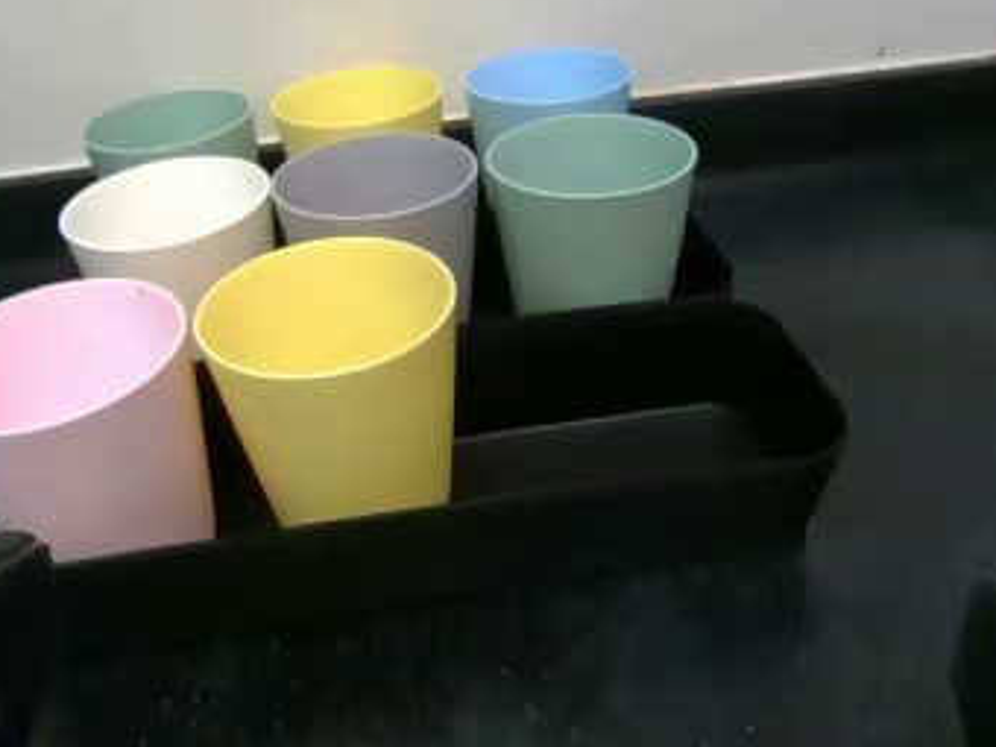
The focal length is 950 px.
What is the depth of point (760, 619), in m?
0.27
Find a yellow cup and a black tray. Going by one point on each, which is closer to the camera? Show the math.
Yellow cup: pixel (332, 314), depth ≈ 30.4 cm
Black tray: pixel (648, 414), depth ≈ 35.1 cm
Comparison: 30.4 < 35.1
Closer: yellow cup
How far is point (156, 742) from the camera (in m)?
0.25
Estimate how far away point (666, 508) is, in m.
0.27
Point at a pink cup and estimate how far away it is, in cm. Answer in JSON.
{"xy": [51, 391], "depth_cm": 29.7}
